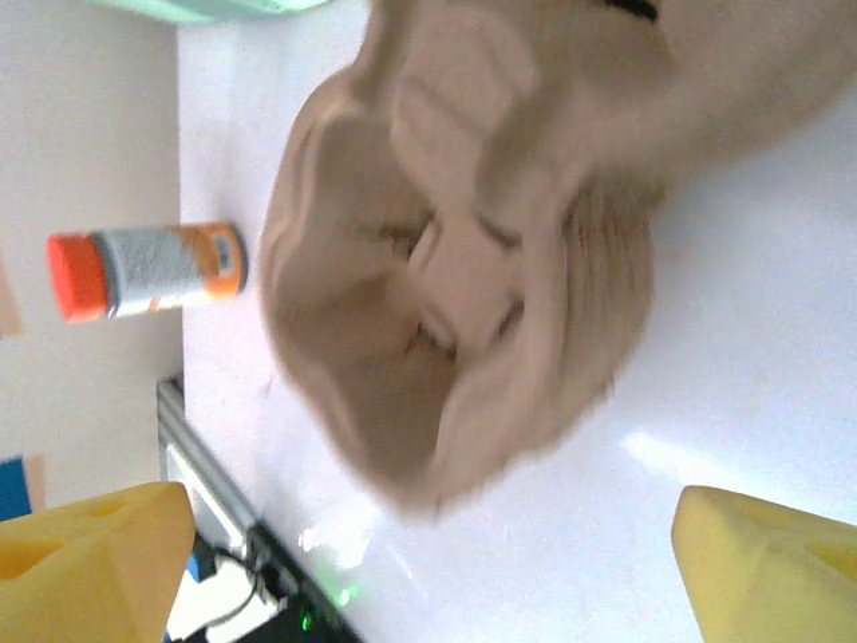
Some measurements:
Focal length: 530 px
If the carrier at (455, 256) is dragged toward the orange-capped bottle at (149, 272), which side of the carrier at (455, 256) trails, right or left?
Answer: right
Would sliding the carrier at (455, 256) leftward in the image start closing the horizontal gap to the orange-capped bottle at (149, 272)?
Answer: yes
